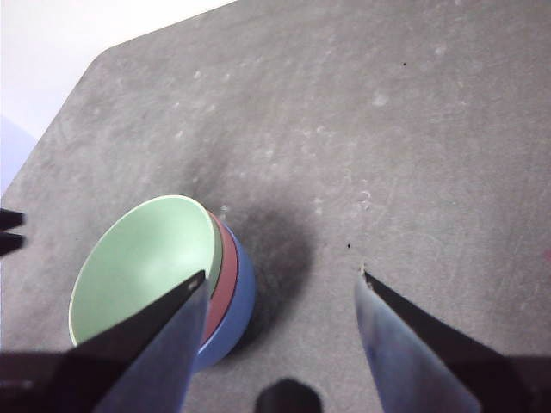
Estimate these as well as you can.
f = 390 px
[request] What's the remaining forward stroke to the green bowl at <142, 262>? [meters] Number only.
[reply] 0.230
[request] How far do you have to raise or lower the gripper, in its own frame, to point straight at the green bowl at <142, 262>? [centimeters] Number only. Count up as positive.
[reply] -11.8
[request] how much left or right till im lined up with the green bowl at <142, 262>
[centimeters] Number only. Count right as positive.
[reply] -13.7
